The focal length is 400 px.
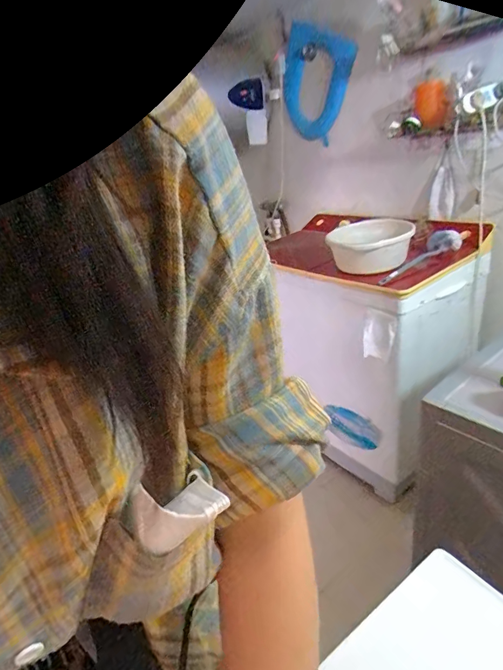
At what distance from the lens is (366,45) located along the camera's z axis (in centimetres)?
120.9

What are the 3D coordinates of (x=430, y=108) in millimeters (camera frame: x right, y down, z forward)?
(510, -647, 1133)

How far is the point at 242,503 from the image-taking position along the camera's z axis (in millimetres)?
244

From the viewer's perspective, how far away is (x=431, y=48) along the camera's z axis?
1067mm

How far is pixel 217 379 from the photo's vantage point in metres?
0.23

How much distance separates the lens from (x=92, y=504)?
17.7 cm

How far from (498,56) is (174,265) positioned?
1.19 metres

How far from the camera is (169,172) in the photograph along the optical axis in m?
0.18

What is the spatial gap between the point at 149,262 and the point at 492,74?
1.23 meters

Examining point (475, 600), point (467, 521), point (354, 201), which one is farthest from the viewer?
point (354, 201)

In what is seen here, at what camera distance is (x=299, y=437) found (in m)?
0.25

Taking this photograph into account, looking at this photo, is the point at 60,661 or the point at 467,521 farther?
the point at 467,521

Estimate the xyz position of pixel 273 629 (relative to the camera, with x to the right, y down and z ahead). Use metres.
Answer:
(0.015, 0.195, 0.262)

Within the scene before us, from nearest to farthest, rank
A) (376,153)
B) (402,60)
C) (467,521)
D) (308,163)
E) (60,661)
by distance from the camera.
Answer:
(60,661) < (467,521) < (402,60) < (376,153) < (308,163)

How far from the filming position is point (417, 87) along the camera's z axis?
1163 mm

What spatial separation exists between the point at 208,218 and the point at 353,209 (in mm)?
1389

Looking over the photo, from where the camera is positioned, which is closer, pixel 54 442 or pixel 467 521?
pixel 54 442

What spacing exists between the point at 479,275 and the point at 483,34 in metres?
0.59

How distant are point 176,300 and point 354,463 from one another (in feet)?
4.80

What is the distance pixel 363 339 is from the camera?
1192 millimetres

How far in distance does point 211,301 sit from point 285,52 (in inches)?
68.28

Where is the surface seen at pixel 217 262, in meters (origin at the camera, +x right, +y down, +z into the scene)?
(-0.018, -0.038, 0.210)

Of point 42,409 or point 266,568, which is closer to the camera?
point 42,409
